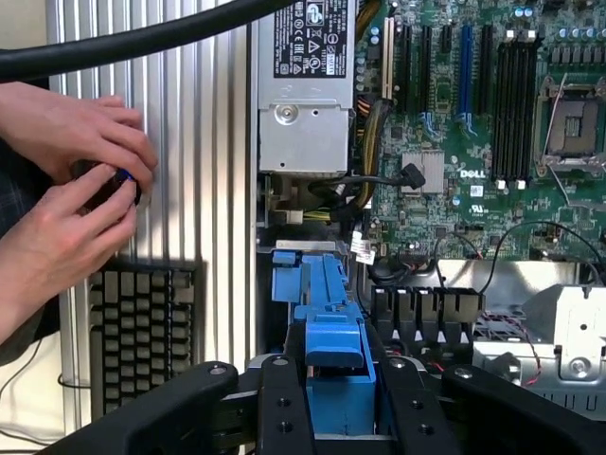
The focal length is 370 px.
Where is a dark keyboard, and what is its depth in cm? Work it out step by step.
Pixel: (142, 308)
Endpoints: (90, 343), (191, 343)
Apparent size = 191 − 90 = 101 px
True size ≈ 12.1 cm
Distance = focal length × true size ÷ apparent size = 370 × 12.1 ÷ 101 = 44.3 cm
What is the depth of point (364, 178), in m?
0.32
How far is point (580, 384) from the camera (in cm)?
33.2
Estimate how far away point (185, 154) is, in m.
0.44
